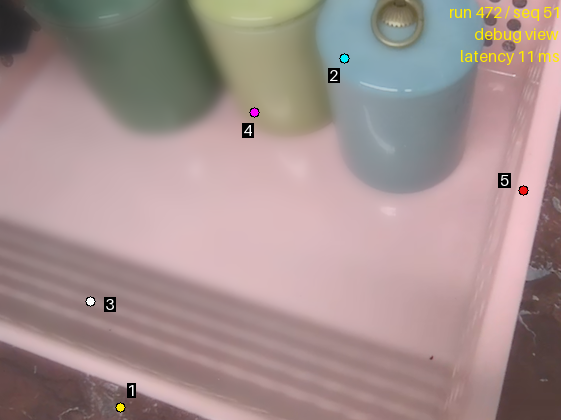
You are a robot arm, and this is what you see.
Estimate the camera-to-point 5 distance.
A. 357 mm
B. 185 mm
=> B
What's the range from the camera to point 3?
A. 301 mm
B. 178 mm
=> A
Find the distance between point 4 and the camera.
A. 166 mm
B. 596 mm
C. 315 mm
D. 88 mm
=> C
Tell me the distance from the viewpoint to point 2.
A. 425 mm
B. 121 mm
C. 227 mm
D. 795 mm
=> C
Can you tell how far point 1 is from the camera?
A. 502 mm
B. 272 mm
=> B
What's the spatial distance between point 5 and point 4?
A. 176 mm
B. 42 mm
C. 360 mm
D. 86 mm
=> A
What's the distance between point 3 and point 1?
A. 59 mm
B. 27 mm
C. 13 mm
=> A
